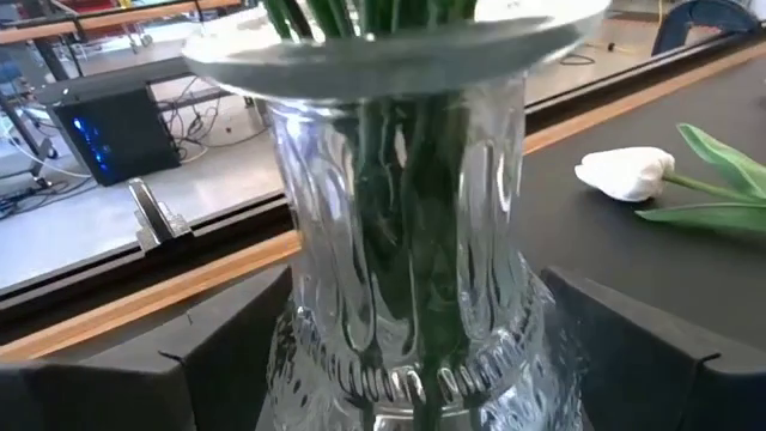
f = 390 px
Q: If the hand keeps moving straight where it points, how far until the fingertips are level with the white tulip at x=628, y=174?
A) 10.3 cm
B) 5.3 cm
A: A
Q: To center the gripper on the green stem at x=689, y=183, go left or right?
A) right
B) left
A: A
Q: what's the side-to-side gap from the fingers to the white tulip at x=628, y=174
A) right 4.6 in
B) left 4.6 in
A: A
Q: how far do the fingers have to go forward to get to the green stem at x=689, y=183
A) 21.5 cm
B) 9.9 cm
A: B
